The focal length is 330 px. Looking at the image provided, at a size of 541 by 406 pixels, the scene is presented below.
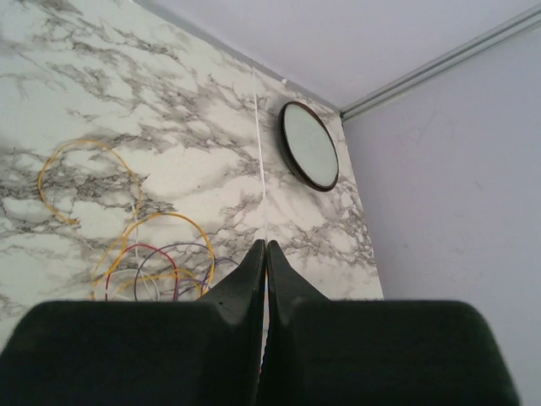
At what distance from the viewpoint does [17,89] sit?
33.8 cm

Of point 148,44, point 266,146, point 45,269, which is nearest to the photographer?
point 45,269

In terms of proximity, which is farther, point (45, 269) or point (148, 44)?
point (148, 44)

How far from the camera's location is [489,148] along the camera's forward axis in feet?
2.461

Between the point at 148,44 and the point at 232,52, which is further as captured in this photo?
the point at 232,52

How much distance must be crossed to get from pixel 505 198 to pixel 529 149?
0.113m

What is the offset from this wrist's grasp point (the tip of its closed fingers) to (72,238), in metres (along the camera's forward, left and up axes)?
(0.186, 0.196, -0.017)

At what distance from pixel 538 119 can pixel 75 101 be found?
2.809 feet

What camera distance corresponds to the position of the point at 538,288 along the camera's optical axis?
67.6 cm

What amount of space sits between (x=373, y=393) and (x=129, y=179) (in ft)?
1.368

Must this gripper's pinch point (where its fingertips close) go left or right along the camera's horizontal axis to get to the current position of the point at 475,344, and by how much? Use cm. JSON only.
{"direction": "right", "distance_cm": 2.6}

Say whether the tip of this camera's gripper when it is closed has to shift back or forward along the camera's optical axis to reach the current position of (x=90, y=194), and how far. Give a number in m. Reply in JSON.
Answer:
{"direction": "forward", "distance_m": 0.212}

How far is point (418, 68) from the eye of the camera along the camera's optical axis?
2.793 feet

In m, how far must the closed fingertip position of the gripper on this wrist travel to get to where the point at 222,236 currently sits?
0.343

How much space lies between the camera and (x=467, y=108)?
0.788 meters

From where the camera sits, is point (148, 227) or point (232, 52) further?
point (232, 52)

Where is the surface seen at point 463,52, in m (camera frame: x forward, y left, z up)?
(0.785, -0.463, 0.364)

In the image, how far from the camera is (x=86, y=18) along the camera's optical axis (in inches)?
16.60

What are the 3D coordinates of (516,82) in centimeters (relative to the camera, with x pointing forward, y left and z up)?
(72.6, -54.5, 27.0)

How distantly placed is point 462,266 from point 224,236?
23.57 inches

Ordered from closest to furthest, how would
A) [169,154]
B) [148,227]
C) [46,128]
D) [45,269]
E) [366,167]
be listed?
1. [45,269]
2. [46,128]
3. [148,227]
4. [169,154]
5. [366,167]

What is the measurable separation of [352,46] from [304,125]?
0.709 feet

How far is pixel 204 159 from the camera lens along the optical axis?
502 millimetres

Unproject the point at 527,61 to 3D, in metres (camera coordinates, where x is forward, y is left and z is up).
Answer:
(0.714, -0.561, 0.311)

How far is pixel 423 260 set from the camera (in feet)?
2.718

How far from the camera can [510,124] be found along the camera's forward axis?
728 millimetres

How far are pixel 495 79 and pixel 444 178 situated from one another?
249mm
